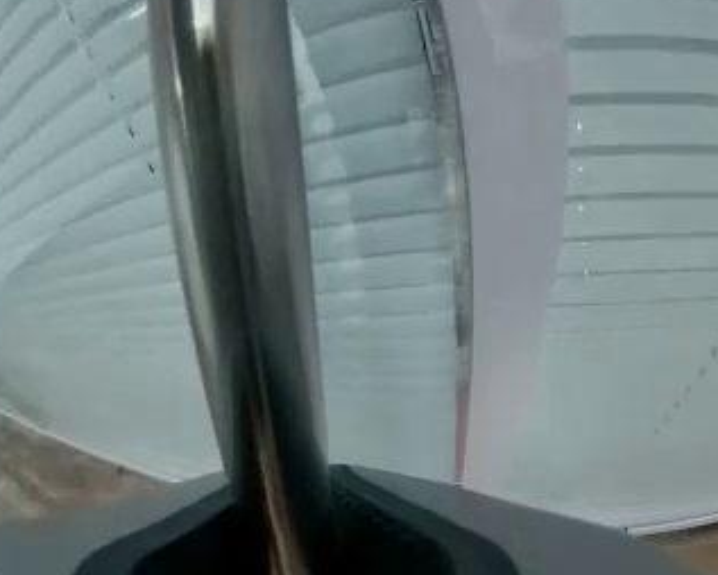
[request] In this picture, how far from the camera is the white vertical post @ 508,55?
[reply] 104 mm
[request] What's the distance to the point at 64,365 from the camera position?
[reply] 368 mm
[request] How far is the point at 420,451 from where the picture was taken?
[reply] 311 mm
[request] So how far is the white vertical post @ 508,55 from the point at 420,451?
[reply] 313 mm
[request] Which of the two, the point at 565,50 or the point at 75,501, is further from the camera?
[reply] the point at 75,501
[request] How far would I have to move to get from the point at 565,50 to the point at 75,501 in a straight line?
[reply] 977 mm
